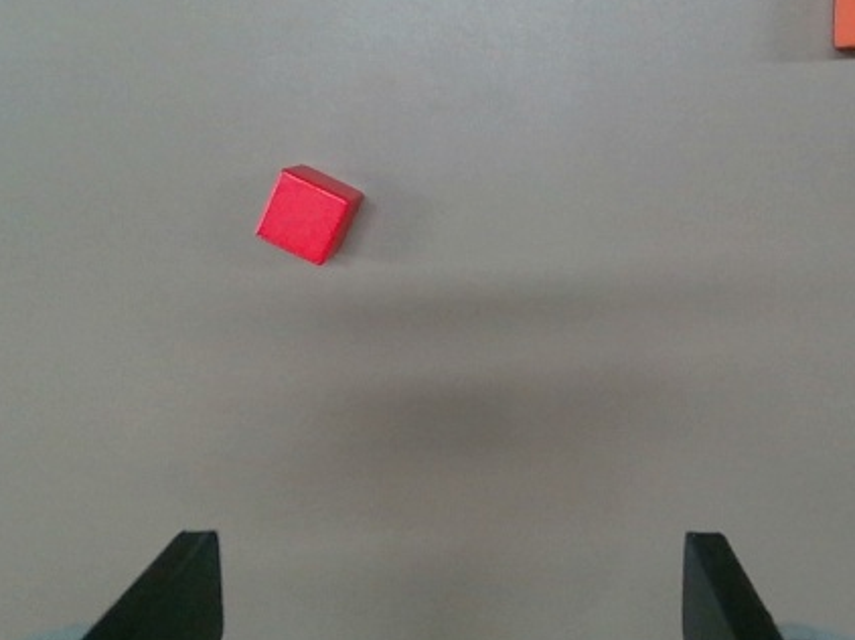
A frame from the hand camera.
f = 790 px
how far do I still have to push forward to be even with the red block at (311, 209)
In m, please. 0.356 m.
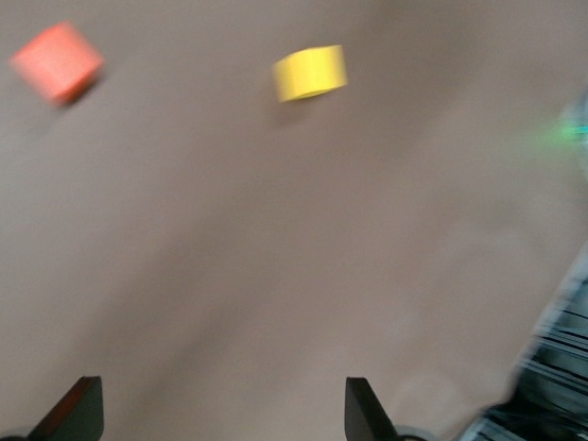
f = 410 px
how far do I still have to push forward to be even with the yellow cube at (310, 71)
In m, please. 0.352 m.
